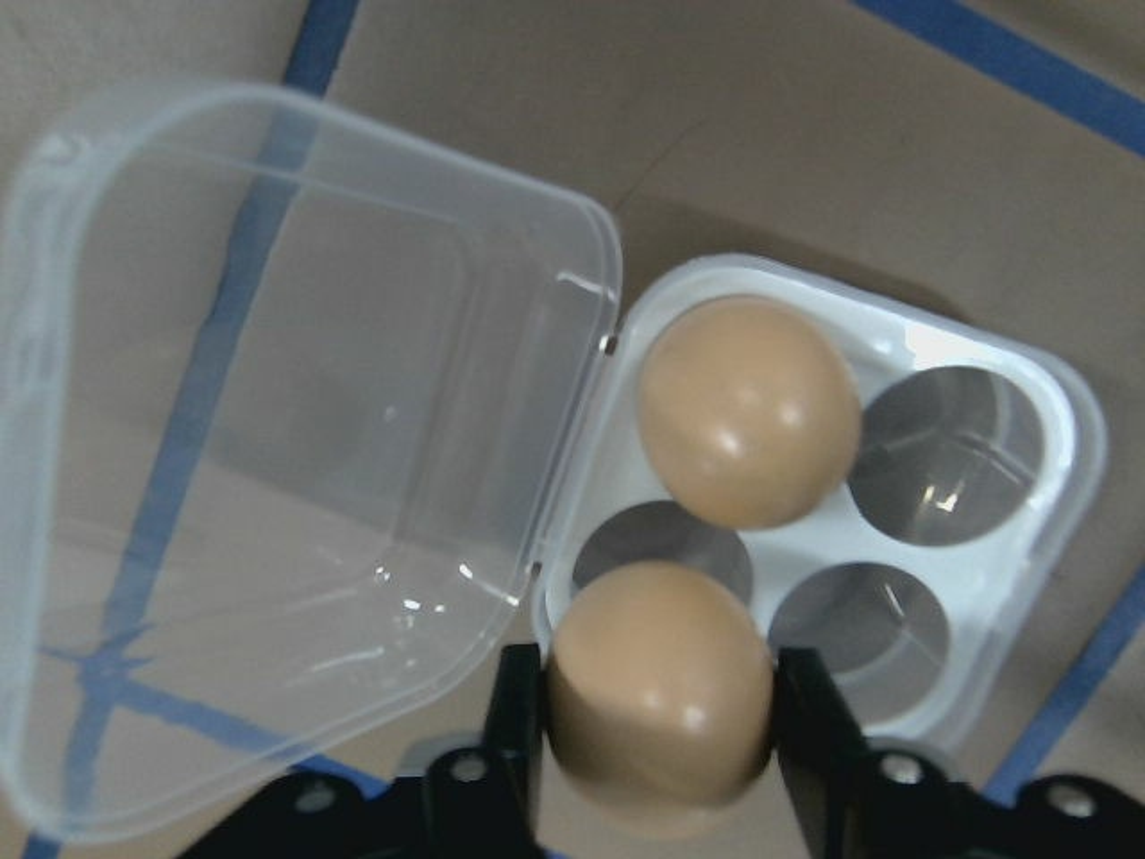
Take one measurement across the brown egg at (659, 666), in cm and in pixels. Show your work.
Actual span ≈ 4.3 cm
Edges: (659, 562), (659, 815)
Apparent span = 815 - 562 = 253 px
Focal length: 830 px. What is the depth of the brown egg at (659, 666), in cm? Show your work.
Distance from the camera = focal length * actual span / apparent span = 830 * 4.3 / 253 = 14.1 cm
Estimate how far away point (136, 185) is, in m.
0.187
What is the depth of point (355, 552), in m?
0.215
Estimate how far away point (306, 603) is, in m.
0.218
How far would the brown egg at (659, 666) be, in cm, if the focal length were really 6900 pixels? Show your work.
Distance from the camera = focal length * actual span / apparent span = 6900 * 4.3 / 253 = 117.3 cm
